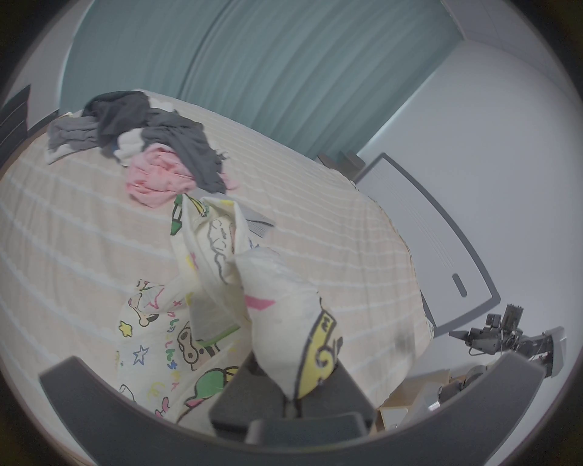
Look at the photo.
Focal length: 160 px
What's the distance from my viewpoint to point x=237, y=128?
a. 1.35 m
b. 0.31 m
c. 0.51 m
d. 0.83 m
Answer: d
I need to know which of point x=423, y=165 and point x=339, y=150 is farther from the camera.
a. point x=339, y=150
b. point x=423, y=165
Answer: a
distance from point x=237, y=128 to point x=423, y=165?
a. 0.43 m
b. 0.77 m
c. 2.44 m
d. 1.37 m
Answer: d
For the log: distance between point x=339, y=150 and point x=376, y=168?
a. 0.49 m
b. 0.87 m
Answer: a
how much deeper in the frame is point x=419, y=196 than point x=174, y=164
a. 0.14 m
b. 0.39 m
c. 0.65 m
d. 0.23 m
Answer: c
